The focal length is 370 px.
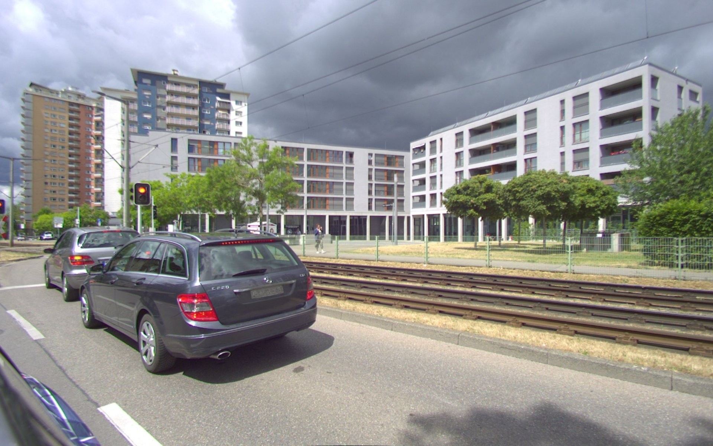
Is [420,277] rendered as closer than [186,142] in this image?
Yes

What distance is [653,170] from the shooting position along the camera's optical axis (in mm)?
18406

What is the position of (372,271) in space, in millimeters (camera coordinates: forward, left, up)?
(13788, -795, -1795)

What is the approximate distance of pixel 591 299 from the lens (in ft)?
26.4

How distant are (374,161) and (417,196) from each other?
11.1 metres

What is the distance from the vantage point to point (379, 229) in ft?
240

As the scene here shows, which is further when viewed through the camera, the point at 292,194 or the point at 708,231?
the point at 292,194

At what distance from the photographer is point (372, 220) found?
7266cm

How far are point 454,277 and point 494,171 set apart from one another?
4169 cm

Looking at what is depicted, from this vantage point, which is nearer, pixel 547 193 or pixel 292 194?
pixel 547 193

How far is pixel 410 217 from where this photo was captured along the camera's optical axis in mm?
64902

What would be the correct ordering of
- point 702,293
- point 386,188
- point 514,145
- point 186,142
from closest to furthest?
point 702,293, point 514,145, point 186,142, point 386,188

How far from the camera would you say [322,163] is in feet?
218

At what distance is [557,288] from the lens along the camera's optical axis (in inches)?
336

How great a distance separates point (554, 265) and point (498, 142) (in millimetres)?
39863

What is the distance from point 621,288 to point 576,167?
3592 cm

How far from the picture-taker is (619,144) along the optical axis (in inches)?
1464

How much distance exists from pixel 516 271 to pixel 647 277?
3.30m

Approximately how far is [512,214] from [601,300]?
16492 millimetres

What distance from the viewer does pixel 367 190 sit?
69.5 m

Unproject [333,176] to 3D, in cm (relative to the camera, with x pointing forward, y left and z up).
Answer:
(6738, 320, 803)

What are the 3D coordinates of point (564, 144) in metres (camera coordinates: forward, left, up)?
(40.22, -23.21, 8.20)

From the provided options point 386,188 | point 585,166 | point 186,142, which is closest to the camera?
point 585,166
